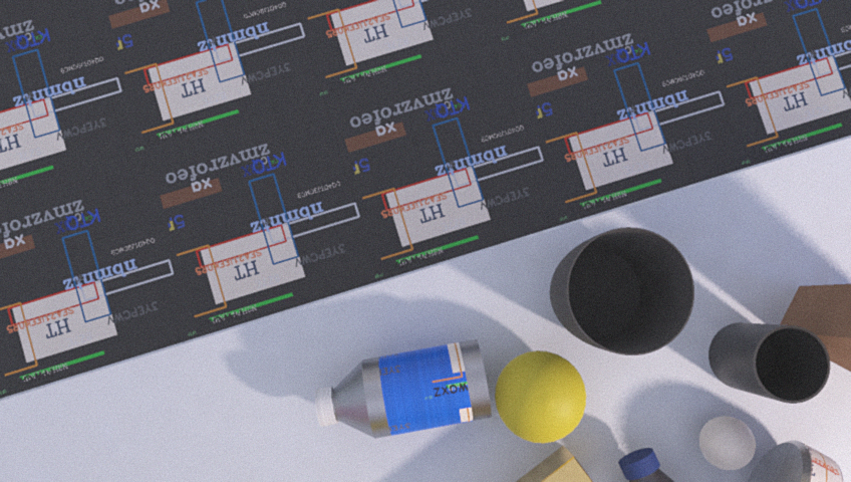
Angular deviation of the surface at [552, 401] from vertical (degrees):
83
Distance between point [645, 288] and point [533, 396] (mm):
144
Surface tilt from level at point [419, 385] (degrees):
12
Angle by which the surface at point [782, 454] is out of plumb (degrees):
0
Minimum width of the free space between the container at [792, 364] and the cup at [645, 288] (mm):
61
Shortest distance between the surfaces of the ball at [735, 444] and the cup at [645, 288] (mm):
95
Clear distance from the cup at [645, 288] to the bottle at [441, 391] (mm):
67
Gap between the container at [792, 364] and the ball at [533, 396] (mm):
116
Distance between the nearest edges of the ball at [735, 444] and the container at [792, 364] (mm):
23
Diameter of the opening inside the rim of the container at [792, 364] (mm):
53
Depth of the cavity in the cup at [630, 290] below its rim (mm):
111
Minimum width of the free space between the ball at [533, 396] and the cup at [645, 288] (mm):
19
